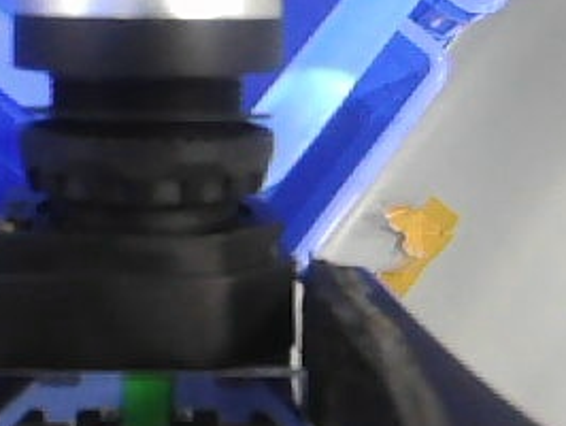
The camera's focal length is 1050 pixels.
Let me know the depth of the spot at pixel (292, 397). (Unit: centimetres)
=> 11.0 centimetres
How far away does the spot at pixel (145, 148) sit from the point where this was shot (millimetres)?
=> 104 millimetres
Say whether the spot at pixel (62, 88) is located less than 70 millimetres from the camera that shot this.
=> No
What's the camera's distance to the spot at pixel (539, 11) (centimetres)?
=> 129.8 centimetres
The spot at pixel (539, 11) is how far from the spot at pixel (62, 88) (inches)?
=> 49.3 inches
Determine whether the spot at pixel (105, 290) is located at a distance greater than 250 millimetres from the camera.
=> No
